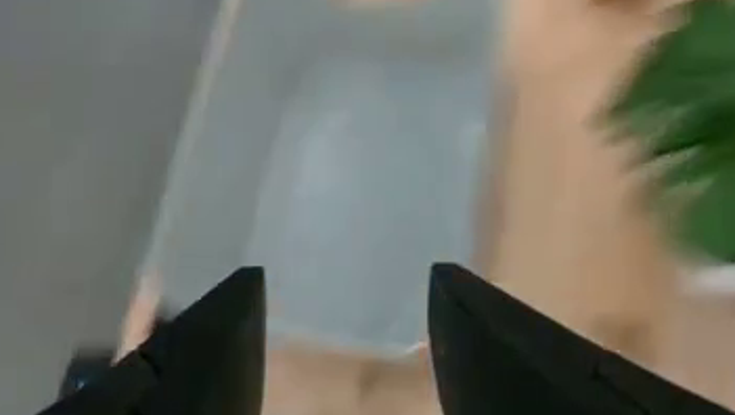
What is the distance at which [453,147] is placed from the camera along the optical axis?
1.227 ft

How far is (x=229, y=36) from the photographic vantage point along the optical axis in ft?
1.163

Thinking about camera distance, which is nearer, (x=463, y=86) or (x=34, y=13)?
(x=463, y=86)

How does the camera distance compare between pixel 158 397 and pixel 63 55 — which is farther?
pixel 63 55

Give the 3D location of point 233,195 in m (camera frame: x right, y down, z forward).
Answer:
(-0.075, -0.007, 0.371)

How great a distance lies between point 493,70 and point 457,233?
0.294 ft

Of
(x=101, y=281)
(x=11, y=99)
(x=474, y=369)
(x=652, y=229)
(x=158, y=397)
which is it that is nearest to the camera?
(x=158, y=397)

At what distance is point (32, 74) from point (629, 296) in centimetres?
169.1

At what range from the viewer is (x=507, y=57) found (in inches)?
15.50

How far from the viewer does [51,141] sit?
1.548 metres

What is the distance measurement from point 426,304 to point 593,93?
14.5cm

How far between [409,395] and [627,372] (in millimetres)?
269

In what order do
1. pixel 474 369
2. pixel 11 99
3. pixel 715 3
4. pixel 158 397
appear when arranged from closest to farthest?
1. pixel 158 397
2. pixel 474 369
3. pixel 715 3
4. pixel 11 99

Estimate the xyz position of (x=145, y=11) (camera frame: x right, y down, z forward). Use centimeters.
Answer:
(-56.0, -49.3, 163.5)

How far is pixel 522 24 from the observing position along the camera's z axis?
0.399 meters

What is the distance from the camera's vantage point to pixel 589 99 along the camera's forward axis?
373 millimetres

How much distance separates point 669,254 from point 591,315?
46 millimetres

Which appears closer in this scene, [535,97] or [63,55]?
[535,97]

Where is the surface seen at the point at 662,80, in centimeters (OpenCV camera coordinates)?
(10.2, -4.5, 24.8)

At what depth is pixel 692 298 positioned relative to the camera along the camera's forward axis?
1.075 feet

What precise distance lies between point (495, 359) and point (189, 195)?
0.863ft

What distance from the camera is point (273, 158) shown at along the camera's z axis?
40.2 centimetres

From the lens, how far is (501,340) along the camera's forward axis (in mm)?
79
